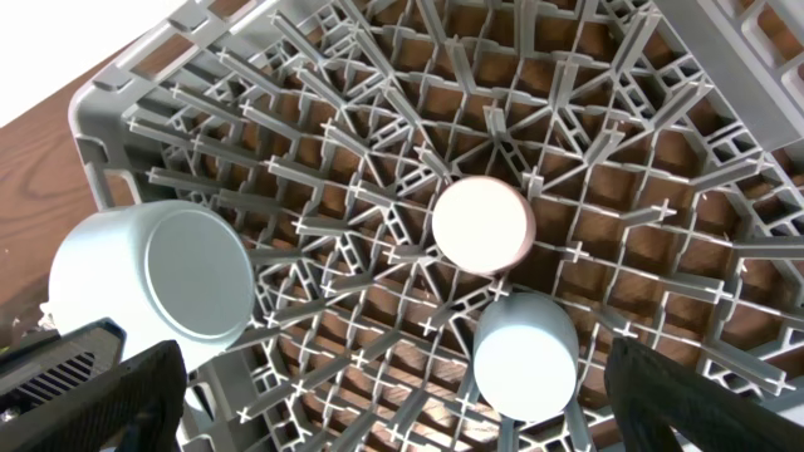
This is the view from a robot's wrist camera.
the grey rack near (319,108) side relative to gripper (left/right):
left
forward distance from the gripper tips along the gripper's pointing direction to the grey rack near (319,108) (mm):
332
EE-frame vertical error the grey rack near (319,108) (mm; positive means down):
-9
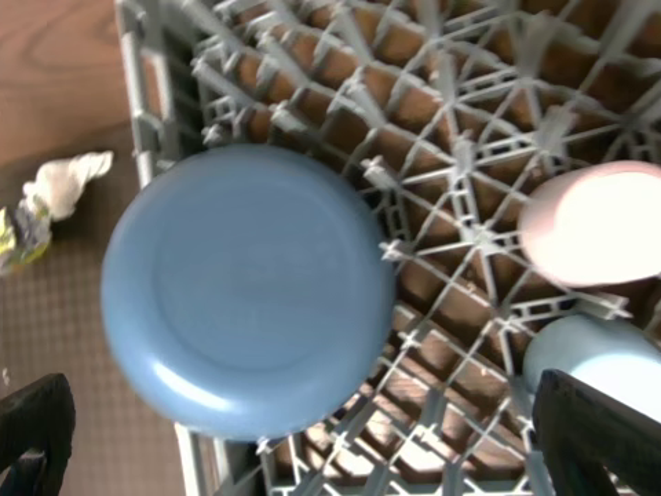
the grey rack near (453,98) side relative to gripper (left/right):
right
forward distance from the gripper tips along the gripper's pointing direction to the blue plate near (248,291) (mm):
159
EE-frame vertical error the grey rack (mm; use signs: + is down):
-34
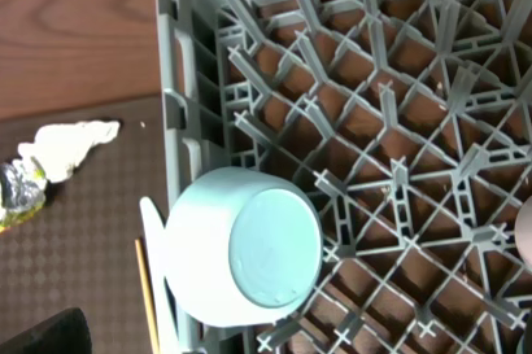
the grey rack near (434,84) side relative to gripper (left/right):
right
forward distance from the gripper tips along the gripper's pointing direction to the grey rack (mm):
296
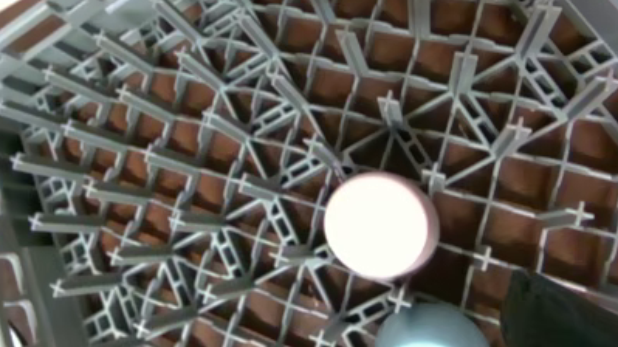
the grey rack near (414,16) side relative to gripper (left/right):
right
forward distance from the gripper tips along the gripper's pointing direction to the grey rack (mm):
292
